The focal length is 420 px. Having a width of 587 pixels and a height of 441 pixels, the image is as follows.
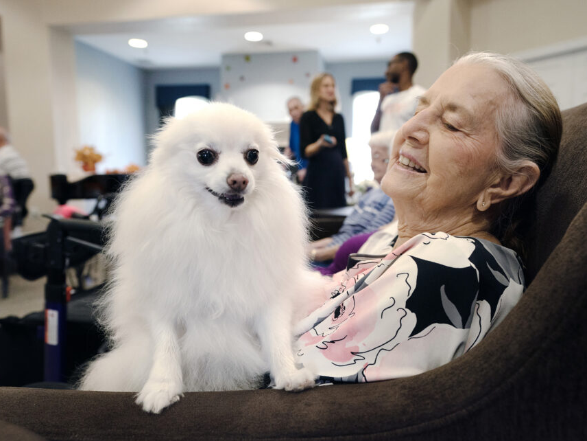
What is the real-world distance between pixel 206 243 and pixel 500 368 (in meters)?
0.56

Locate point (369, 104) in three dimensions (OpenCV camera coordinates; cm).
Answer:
(189, -286, 1024)

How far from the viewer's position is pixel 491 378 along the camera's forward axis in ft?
1.80

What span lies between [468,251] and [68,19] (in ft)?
22.7

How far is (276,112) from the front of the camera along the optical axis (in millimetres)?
9580

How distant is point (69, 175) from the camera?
19.9ft

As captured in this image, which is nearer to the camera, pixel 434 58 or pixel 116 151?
pixel 434 58

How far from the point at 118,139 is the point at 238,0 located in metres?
5.56

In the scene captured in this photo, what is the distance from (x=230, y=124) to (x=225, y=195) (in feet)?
0.48

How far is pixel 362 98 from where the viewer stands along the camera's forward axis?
10232mm

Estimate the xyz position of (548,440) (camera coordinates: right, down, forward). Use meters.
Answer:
(0.34, 0.29, 0.53)

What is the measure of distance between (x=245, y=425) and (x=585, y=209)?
1.84 feet

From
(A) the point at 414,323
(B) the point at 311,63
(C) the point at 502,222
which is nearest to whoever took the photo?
(A) the point at 414,323

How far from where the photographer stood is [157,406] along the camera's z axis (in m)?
0.66

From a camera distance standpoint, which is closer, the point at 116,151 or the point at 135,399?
the point at 135,399

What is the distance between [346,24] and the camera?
7.33 meters

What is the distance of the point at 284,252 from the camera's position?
916 millimetres

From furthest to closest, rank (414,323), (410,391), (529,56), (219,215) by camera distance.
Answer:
(529,56)
(219,215)
(414,323)
(410,391)

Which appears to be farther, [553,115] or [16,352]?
[16,352]

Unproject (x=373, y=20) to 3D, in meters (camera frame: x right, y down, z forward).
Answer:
(1.36, -3.37, 7.07)

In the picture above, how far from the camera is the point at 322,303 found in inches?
41.2

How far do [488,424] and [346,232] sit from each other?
1581mm

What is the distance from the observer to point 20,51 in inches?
236
